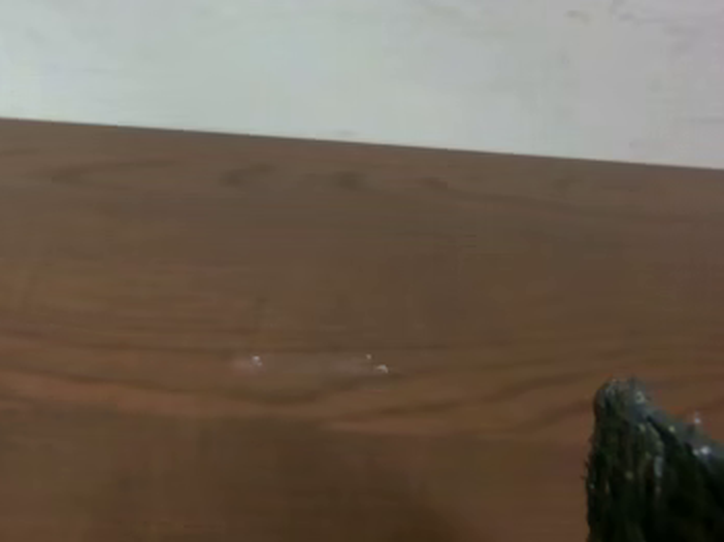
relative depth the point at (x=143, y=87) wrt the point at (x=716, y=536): 477 mm
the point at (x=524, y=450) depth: 337 mm
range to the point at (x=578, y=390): 378 mm
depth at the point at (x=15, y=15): 504 mm
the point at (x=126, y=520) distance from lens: 266 mm
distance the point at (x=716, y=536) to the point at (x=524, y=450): 269 mm
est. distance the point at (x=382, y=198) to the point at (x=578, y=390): 212 mm
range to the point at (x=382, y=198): 525 mm
